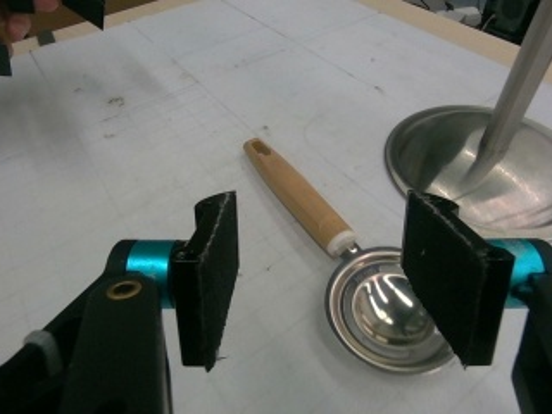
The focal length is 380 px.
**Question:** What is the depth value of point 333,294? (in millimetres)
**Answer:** 203 mm.

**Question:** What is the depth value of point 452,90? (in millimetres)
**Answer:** 341 mm.

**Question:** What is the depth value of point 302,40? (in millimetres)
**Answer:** 428 mm.

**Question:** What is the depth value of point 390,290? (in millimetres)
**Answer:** 203 mm.

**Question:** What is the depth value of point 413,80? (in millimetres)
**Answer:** 358 mm.

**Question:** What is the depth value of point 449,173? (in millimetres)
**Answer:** 265 mm.

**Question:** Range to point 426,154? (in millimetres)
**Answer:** 281 mm.

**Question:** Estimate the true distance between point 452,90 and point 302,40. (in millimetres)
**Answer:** 179 mm.

